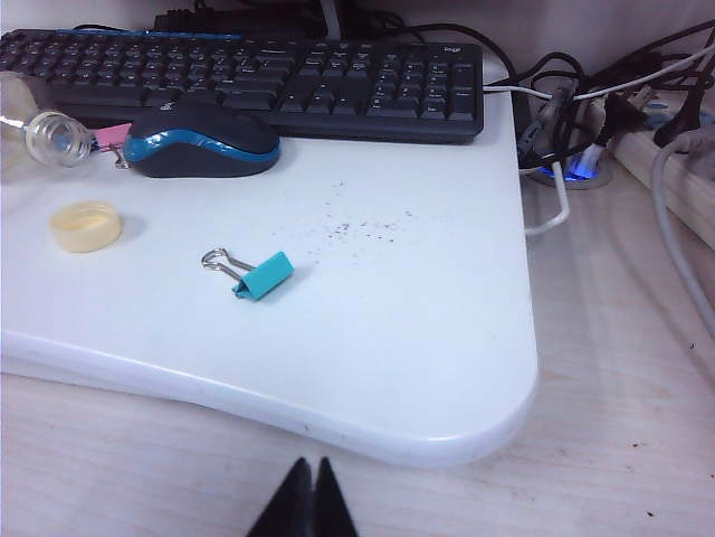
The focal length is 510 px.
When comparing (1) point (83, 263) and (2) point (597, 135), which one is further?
(2) point (597, 135)

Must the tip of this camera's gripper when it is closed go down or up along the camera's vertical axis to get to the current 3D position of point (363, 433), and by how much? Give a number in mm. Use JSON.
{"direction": "down", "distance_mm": 22}

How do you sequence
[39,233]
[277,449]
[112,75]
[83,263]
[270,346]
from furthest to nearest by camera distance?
[112,75] → [39,233] → [83,263] → [277,449] → [270,346]

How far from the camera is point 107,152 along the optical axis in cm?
35.4

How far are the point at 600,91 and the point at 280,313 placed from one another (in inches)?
14.37

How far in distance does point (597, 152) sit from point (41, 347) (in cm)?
42.6

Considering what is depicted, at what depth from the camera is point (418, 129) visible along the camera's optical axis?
1.145 feet

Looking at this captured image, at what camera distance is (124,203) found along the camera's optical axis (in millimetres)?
302

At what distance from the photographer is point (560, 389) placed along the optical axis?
0.263 metres

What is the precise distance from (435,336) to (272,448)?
93 millimetres

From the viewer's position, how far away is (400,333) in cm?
21.7

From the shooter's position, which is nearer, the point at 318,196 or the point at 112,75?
the point at 318,196

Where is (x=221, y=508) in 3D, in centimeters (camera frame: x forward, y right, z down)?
(21.6, -6.0, 10.2)

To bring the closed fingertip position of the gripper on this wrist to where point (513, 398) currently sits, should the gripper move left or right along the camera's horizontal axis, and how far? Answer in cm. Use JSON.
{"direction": "right", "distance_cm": 6.5}

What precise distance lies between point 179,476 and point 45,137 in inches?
8.19

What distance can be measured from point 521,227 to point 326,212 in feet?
0.358

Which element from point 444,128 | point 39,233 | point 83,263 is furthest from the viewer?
point 444,128

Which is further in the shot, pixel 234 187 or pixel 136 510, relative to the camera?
pixel 234 187

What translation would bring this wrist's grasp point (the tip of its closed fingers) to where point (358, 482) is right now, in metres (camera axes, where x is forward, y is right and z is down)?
(0.127, 0.006, 0.057)

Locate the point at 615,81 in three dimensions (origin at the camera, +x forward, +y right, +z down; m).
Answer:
(0.483, 0.238, -0.176)

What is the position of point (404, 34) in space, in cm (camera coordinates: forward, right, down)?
(53.1, 4.3, -24.2)

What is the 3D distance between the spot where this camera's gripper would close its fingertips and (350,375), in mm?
104

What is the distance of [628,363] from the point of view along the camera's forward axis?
27.7cm

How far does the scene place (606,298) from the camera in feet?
1.041

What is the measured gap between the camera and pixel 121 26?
591mm

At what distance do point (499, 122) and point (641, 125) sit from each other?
0.447 feet

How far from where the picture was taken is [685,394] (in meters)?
0.260
